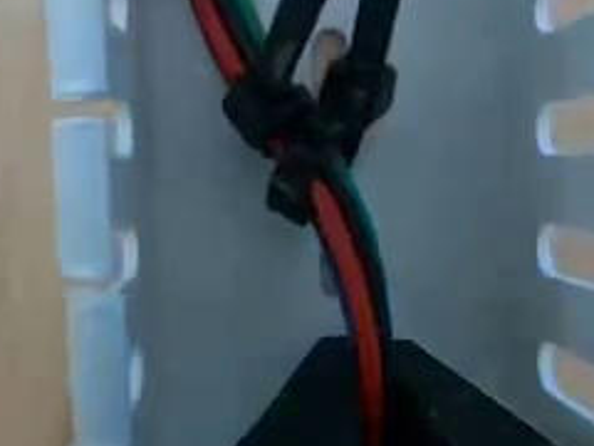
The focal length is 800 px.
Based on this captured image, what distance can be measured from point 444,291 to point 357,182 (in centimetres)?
1.9

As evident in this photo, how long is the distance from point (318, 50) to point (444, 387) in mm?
46

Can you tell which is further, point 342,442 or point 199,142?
point 199,142

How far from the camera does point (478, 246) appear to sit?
0.356ft

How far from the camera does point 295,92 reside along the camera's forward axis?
0.314 ft

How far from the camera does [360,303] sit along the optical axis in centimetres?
9.4

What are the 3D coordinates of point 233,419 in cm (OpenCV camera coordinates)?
(-0.9, 2.6, 10.7)

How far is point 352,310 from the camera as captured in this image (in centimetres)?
9.5

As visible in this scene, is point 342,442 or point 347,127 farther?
point 347,127

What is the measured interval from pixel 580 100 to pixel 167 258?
58 mm

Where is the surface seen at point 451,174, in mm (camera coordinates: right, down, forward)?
(20, -6, 108)

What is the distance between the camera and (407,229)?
108 millimetres

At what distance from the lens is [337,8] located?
10.4 centimetres

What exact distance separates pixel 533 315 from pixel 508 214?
0.014 metres

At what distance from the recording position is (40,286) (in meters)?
0.102

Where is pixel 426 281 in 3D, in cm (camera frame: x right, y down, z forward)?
(1.7, 0.8, 10.8)

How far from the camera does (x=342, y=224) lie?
0.095 m

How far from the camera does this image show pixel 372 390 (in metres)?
0.088

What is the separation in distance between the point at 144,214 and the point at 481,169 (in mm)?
45
